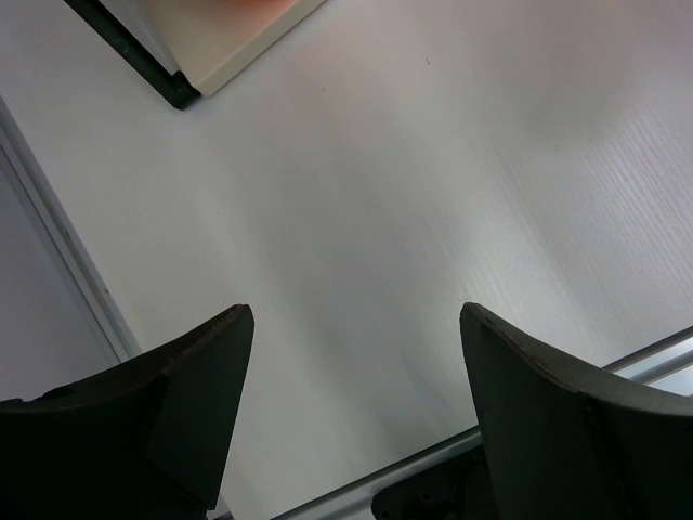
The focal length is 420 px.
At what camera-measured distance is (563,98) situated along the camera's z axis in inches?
12.19

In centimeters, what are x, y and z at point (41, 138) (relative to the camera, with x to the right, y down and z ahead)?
(-29.0, -11.4, 39.0)

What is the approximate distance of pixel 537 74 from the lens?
31.1 cm

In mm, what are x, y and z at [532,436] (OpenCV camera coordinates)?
(38, 37, 88)

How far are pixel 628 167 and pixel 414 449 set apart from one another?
0.900 ft

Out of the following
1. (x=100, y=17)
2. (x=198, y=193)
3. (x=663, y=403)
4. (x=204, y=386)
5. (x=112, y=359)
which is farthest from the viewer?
(x=112, y=359)

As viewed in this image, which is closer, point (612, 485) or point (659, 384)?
point (612, 485)

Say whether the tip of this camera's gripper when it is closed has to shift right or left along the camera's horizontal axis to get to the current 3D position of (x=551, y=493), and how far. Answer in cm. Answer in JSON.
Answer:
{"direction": "right", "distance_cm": 3.7}

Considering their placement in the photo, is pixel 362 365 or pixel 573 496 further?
pixel 362 365

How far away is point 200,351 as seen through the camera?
10.2 cm

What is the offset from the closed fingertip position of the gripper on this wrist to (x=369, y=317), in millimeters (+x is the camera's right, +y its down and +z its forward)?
(14, 28, 199)

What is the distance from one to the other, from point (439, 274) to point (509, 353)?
238mm

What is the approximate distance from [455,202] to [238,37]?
210mm

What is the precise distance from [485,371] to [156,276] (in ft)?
1.11

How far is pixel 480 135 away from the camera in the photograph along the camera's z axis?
1.057 feet

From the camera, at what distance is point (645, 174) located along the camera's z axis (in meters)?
0.30

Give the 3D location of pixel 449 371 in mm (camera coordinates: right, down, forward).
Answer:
(79, 89, 341)

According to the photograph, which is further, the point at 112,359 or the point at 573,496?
the point at 112,359

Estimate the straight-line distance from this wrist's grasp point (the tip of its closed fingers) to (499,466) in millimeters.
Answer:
65

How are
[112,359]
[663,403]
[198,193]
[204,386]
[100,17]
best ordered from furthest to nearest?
[112,359] > [198,193] > [100,17] > [204,386] > [663,403]

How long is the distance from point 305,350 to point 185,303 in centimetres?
11.7

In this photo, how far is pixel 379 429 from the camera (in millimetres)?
355

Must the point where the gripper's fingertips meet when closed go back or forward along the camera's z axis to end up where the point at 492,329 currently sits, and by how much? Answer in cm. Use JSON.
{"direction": "back", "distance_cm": 3.5}

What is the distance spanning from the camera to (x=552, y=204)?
1.040 feet

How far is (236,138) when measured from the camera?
0.36 metres

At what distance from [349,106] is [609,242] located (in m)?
0.22

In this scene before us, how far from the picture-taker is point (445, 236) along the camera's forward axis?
0.33 meters
